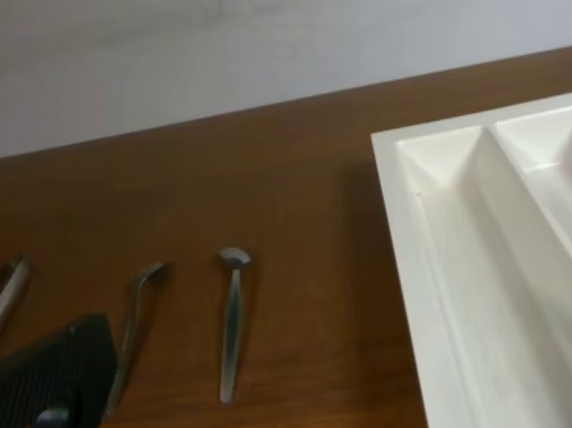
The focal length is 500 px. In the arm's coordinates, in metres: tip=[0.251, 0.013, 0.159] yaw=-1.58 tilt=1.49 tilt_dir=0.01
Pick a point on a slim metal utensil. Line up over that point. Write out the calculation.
Slim metal utensil: at (233, 254)
Where the gripper would land: below the picture
Gap right in the picture ~ -0.128 m
Gap up in the picture ~ 0.234 m
Picture right, in the arm's axes = (cos(yaw), sin(yaw)) = (cos(-1.58), sin(-1.58)) = (-0.009, -1.000)
Picture up, in the arm's axes = (-sin(yaw), cos(yaw)) = (1.000, -0.009)
Move = gap right * picture right + gap up * picture up = -0.128 * (-0.009, -1.000) + 0.234 * (1.000, -0.009) = (0.235, 0.126) m
New position = tip + move = (0.251, 0.013) + (0.235, 0.126) = (0.486, 0.139) m
Length of the move = sqrt(0.235**2 + 0.126**2) = 0.267 m
Lined up already (within 0.02 m)? 0.267 >= 0.02, so no
